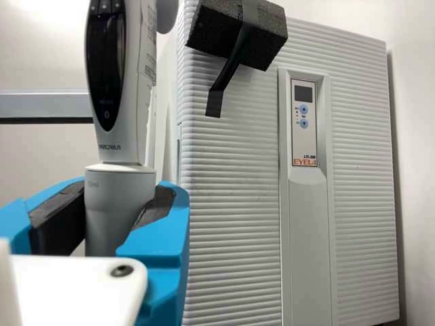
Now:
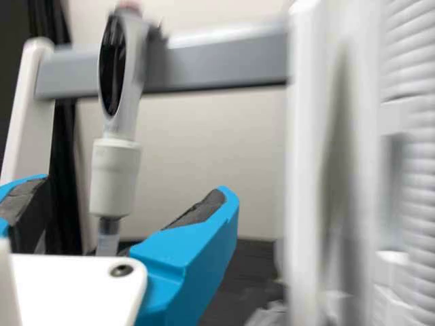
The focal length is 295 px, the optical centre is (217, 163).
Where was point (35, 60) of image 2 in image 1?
out of view
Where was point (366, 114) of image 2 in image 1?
[172, 136]
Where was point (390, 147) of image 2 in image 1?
[177, 146]
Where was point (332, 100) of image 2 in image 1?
[165, 134]
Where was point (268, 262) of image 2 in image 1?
hidden
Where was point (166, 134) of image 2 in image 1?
[48, 180]
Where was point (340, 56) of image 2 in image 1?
[167, 111]
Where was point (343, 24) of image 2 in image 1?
[167, 96]
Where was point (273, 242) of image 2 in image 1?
hidden
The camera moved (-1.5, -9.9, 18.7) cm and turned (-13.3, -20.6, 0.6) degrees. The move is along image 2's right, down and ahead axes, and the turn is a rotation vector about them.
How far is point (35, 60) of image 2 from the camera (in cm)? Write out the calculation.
Match in image 1: out of view, so can't triangulate
Estimated depth ≈ 30.3 cm
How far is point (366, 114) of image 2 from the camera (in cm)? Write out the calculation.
Match in image 1: (172, 136)
Lens distortion: small
With the camera's turn undone = (172, 136) rotated by (13.3, 20.6, -0.6) degrees = (280, 63)
Shift in x = 280 - 366 = -86 px
Pixels from centre = 280 - 217 = 63 px
Depth = (focal length × move right - pixels from centre × move ahead) / shift = (295 × (-1.5) - 63 × 18.7) / (-86) = (-442.5 - 1178.1) / (-86) = -1620.6 / (-86) = 18.8 cm
